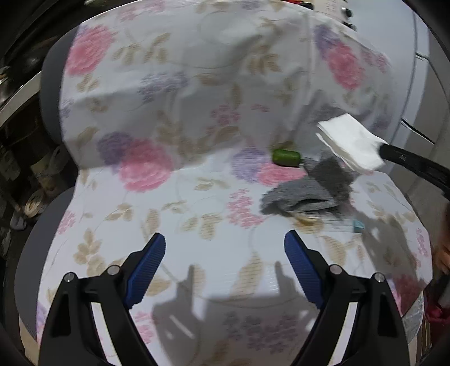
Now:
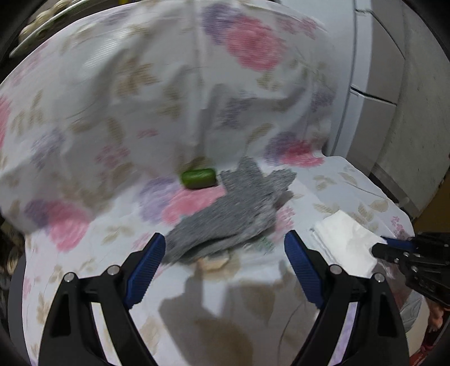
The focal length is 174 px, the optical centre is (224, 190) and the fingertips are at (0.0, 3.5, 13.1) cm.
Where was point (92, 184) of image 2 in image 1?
[196, 135]
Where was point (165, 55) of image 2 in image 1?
[288, 53]
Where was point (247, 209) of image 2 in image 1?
[331, 186]
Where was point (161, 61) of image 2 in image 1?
[285, 57]
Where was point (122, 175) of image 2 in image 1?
[227, 135]
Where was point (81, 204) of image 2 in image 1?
[174, 150]
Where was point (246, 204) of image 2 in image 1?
[330, 183]
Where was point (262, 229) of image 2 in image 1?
[342, 202]
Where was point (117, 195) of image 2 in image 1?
[212, 152]
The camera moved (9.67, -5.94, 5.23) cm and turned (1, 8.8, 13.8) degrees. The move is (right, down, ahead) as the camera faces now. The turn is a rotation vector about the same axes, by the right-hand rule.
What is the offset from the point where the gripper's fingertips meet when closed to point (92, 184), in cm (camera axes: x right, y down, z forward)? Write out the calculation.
In image 1: (196, 135)
Lens distortion: too large to triangulate
Depth by eye ≈ 21.3 cm
Right of the camera ≈ -20.5 cm
Down from the camera ≈ -0.8 cm
Offset = (right, down, depth) − fingertips = (-20.5, -0.8, 21.3) − (0.0, 3.5, 13.1) = (-20.5, -4.3, 8.2) cm
Is that point where the fingertips would close? no
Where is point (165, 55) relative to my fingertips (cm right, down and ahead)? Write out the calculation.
In image 1: (288, 53)
Lens distortion: too large to triangulate
Depth by eye ≈ 17.2 cm
Right of the camera ≈ -8.0 cm
Down from the camera ≈ -18.1 cm
Offset = (right, down, depth) − fingertips = (-8.0, -18.1, 17.2) − (0.0, 3.5, 13.1) = (-8.0, -21.6, 4.1) cm
Is that point where the fingertips would close? no
